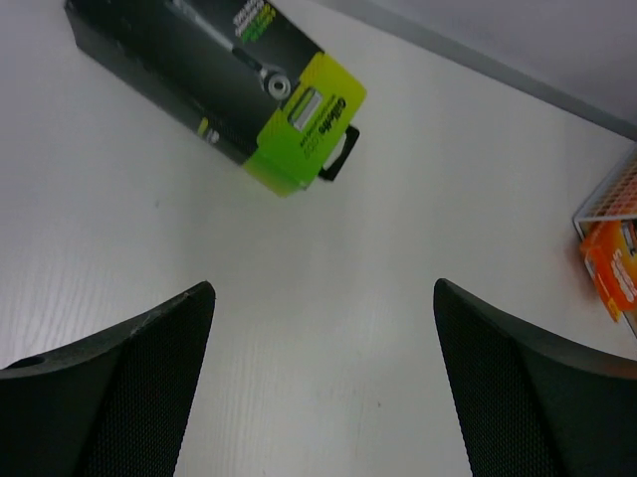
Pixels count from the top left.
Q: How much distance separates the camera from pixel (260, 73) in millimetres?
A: about 267 mm
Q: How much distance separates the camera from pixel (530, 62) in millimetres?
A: about 449 mm
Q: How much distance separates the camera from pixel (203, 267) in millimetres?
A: about 299 mm
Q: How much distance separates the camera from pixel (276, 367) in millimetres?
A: about 319 mm
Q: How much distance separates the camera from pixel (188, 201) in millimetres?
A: about 296 mm
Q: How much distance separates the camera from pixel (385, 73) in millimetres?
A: about 375 mm
